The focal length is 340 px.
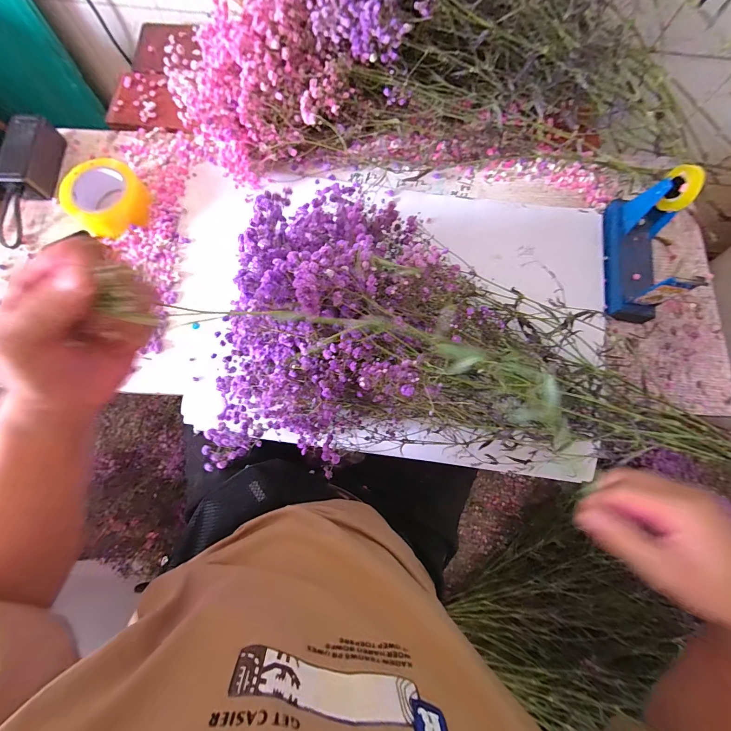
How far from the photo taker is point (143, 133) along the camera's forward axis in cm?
61.5

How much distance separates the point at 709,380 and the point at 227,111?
87.6cm

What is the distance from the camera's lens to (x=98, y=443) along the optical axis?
1075 millimetres

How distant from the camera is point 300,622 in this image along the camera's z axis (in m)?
0.255

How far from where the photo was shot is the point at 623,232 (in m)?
0.540

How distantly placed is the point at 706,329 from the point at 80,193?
1.040 m

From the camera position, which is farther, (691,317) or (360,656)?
(691,317)

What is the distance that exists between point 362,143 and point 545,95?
0.338m

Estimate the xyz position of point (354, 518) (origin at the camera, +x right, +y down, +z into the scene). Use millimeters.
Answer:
(-13, 175, 382)

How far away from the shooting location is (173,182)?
23.03 inches

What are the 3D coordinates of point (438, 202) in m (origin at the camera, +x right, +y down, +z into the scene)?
(0.128, -0.288, 0.592)

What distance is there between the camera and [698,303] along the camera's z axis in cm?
56.2

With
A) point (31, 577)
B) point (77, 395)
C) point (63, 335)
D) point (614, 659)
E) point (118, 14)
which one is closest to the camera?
point (63, 335)

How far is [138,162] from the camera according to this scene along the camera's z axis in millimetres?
600

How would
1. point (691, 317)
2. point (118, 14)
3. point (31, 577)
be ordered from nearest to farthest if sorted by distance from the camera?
point (31, 577), point (691, 317), point (118, 14)

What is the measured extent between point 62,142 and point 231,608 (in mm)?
814

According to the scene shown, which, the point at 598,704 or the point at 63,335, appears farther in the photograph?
the point at 598,704

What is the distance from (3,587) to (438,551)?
494mm

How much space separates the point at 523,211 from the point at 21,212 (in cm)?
84.8

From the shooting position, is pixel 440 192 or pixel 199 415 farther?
pixel 440 192

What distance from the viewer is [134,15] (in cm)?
71.6

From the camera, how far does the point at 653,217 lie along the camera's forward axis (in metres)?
0.528

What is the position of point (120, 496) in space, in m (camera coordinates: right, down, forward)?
(-0.647, 0.346, 0.884)
